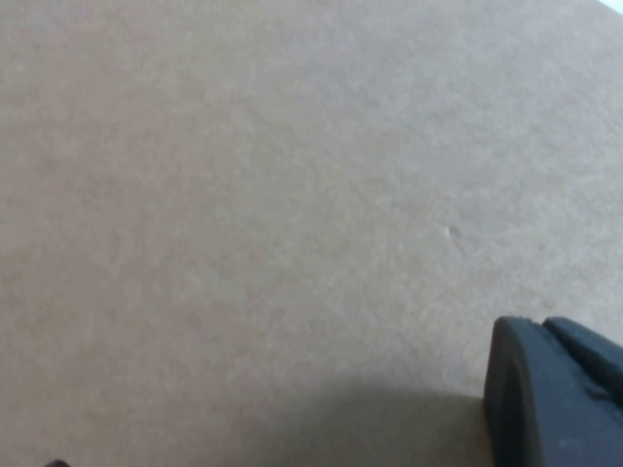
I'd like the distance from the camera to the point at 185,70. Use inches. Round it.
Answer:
6 inches
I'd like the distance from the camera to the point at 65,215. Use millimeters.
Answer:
141 millimeters
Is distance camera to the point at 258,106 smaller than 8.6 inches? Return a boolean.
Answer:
True
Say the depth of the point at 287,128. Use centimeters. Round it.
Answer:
15 centimeters
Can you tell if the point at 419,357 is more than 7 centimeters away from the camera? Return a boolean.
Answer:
True
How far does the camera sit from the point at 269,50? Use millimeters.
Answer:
168 millimeters
